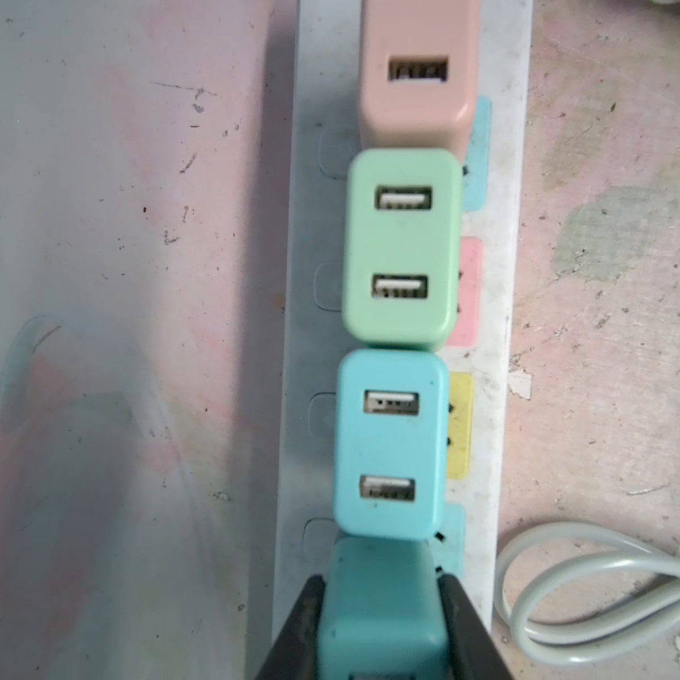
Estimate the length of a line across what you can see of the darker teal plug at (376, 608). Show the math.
True size ≈ 2.5 cm
Edges: (321, 608), (441, 608)
Apparent size = 441 - 321 = 120 px
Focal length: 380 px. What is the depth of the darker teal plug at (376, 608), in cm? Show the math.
Depth = focal length * true size / apparent size = 380 * 2.5 / 120 = 7.9 cm
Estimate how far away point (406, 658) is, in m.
0.072
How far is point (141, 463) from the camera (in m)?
0.171
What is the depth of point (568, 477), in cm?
15.6
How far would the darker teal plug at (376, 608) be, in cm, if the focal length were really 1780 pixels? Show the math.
Depth = focal length * true size / apparent size = 1780 * 2.5 / 120 = 37.1 cm
